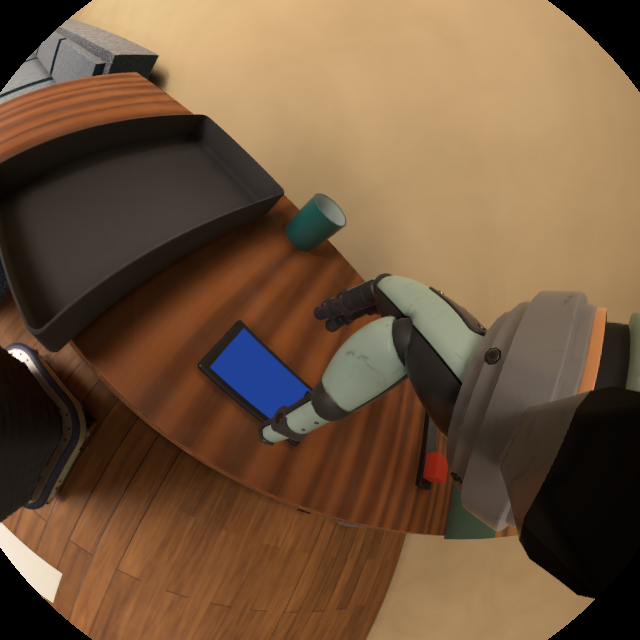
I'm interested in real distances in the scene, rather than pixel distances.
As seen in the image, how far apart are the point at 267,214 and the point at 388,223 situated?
39.4 cm

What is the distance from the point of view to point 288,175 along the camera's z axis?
0.596 m

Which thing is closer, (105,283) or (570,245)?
(105,283)

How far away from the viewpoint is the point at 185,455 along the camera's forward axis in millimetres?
752

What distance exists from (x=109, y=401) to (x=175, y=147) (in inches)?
35.90

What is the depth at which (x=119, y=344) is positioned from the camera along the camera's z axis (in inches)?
5.77

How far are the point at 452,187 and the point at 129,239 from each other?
0.660 metres

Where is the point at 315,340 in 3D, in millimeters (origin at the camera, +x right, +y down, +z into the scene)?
(-6, 27, 306)

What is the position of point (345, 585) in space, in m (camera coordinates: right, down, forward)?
(0.164, 1.709, 0.816)

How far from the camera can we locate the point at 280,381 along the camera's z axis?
0.236 metres

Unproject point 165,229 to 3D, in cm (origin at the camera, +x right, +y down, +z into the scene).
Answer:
(-16.9, -9.9, 20.8)

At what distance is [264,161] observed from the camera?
58.3 centimetres

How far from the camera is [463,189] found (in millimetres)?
463

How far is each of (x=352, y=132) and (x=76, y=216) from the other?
0.598 m

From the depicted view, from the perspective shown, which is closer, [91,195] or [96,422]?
[91,195]

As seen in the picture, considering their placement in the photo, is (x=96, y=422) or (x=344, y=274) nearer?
(x=344, y=274)

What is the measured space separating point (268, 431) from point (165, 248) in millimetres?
167

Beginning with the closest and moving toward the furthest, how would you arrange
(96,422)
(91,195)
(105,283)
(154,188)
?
(105,283) < (91,195) < (154,188) < (96,422)

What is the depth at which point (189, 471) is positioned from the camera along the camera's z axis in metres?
0.730

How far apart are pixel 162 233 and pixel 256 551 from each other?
1290mm

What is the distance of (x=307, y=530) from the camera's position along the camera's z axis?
3.002 feet

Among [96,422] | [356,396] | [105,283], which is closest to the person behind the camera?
[356,396]

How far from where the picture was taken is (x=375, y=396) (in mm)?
81
